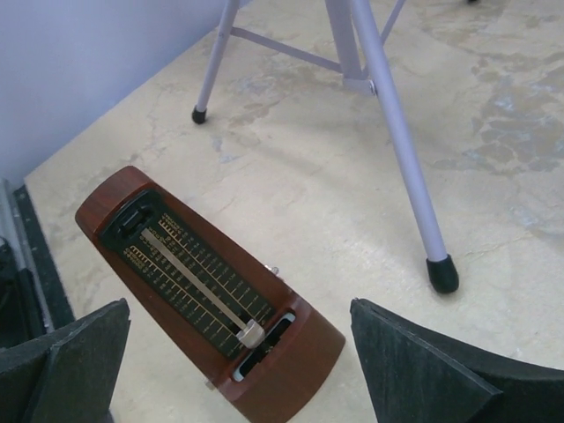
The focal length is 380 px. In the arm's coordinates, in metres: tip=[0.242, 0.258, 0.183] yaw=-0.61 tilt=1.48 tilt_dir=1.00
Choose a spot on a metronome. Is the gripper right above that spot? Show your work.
Metronome: pixel (261, 343)
Going straight down, the gripper lands at: (339, 419)
Error right in the picture ≈ -0.026 m
Error up in the picture ≈ 0.028 m
Picture right, in the arm's axes = (cos(yaw), sin(yaw)) = (cos(-0.61), sin(-0.61)) = (0.820, -0.573)
Picture up, in the arm's axes = (-sin(yaw), cos(yaw)) = (0.573, 0.820)
Move = error right × picture right + error up × picture up = -0.026 × (0.820, -0.573) + 0.028 × (0.573, 0.820) = (-0.005, 0.038) m
Target = tip + move = (0.242, 0.258) + (-0.005, 0.038) = (0.237, 0.296) m
Length of the move = √((-0.005)² + 0.038²) = 0.038 m
Lined up (within 0.02 m)? 0.038 ≥ 0.02, so no
